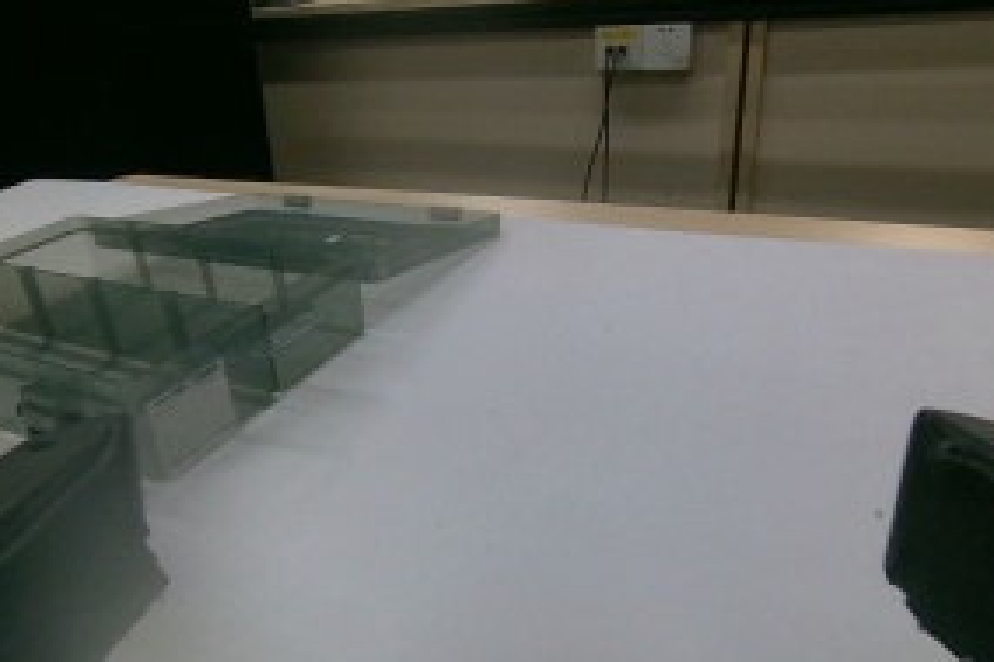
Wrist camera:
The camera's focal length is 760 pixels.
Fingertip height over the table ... 3 in
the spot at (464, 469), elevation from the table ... 0 in
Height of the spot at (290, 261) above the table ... 1 in
